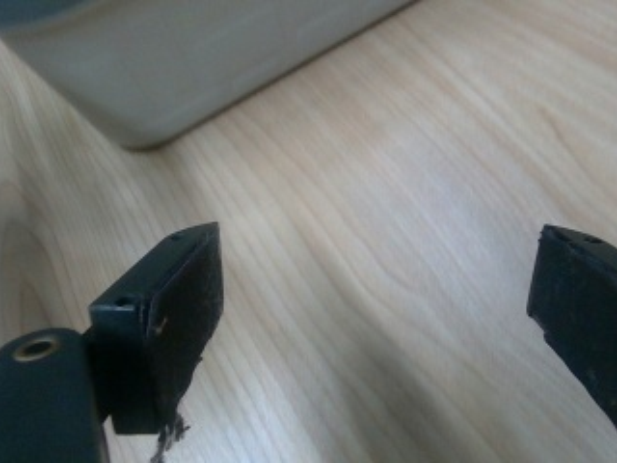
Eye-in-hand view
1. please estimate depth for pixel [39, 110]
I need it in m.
0.245 m
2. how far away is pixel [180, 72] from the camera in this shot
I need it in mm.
183 mm
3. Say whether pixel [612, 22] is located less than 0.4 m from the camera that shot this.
yes
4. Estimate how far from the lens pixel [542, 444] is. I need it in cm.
11.7 cm
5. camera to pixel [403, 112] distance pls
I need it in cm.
19.0 cm
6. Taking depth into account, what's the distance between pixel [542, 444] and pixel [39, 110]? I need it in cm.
28.6 cm
